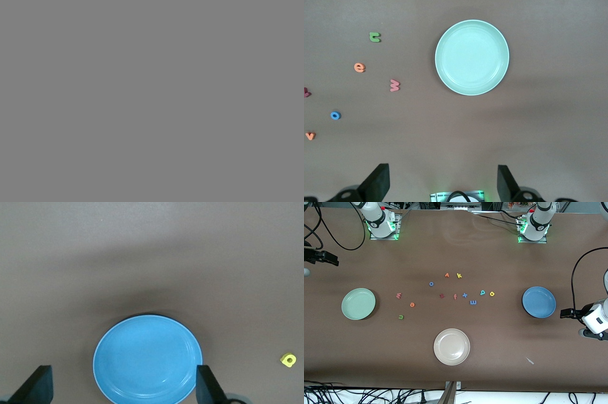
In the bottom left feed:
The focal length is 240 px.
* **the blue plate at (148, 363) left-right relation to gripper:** Right.
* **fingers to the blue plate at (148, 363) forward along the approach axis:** 28.4 cm.
